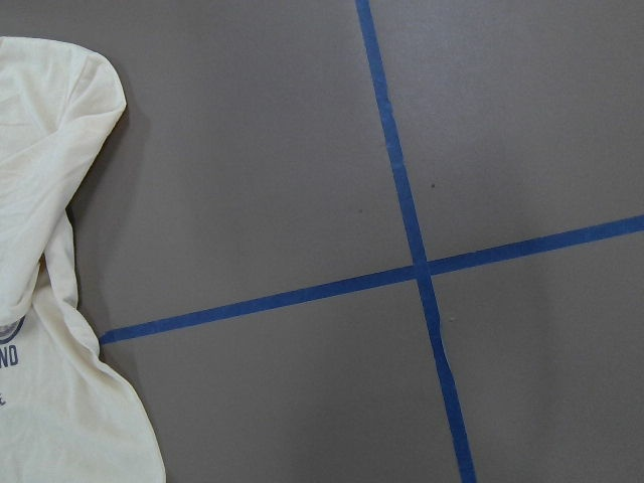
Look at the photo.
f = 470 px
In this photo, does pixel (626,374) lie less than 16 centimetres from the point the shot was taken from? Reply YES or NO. NO.
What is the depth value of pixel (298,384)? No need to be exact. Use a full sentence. From the viewpoint of this photo, pixel (298,384) is 34 centimetres away.
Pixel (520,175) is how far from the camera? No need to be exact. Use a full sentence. Along the camera's viewing axis, pixel (520,175) is 32 centimetres out.
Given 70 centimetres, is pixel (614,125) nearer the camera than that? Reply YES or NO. YES.
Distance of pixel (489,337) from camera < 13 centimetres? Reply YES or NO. NO.
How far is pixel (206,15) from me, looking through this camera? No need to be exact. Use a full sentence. Pixel (206,15) lies at roughly 39 centimetres from the camera.
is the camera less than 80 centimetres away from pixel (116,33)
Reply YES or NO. YES.
